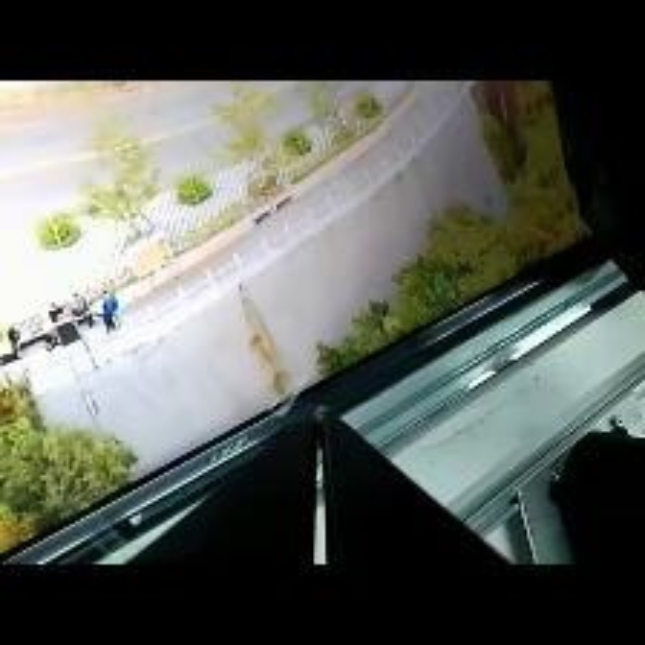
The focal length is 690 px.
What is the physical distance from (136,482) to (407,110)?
30.2 centimetres

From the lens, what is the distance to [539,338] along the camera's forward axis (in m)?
0.57

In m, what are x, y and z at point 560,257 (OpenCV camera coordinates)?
(0.217, -0.064, 0.580)

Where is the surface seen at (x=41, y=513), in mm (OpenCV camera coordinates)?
(-130, 91, 348)

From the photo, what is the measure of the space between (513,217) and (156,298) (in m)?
0.31

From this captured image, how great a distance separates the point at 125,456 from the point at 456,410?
25.4 centimetres

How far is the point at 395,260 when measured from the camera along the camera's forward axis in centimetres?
47.7

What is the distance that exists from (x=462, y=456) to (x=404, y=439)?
0.06m

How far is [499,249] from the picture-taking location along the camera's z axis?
537 mm

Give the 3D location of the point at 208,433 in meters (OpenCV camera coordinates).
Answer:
(-0.053, 0.058, 0.402)

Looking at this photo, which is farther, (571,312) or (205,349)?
(571,312)

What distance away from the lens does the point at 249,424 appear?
41.8 centimetres

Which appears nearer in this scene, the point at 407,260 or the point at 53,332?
the point at 53,332

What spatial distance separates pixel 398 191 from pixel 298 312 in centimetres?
11.7

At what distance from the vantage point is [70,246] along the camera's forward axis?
349 mm

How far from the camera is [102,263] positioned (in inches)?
14.12

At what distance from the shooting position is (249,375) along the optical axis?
414 mm

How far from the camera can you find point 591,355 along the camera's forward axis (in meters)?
0.60

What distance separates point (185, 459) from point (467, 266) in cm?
25.8

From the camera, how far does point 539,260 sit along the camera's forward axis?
56.6 cm

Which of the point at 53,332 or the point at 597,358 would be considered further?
the point at 597,358
